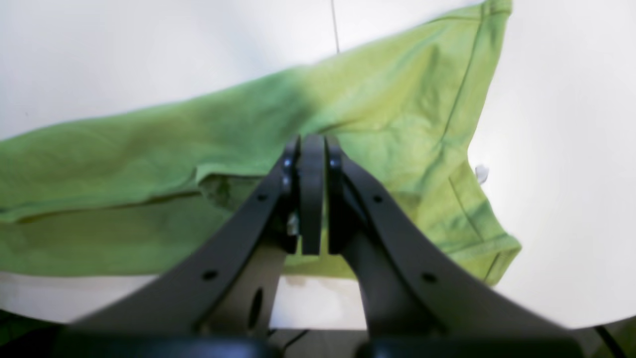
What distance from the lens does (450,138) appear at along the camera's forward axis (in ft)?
0.58

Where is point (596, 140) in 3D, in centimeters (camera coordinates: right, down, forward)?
(19.2, -2.6, 18.5)

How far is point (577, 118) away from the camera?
0.604ft

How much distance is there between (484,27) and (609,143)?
0.12 m

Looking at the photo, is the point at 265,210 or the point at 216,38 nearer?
the point at 265,210

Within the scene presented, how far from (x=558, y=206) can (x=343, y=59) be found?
187 mm

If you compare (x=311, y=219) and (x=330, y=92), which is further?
(x=330, y=92)

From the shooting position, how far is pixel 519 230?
0.667 feet

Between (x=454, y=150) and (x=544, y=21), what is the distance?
0.342 feet

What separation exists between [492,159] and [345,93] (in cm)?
11.8

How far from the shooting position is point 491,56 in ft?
0.59

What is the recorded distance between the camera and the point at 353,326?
24.0cm

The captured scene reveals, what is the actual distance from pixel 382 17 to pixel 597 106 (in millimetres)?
158

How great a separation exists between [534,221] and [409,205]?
103 mm

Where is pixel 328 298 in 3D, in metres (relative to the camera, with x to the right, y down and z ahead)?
(0.009, 0.105, 0.240)

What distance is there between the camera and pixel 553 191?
19.5 cm

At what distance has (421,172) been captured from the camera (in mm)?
179

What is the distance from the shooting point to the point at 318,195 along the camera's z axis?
91 millimetres

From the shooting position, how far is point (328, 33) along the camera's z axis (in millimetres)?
200

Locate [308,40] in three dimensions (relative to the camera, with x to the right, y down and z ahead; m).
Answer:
(-0.008, -0.104, 0.204)

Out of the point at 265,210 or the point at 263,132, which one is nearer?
the point at 265,210
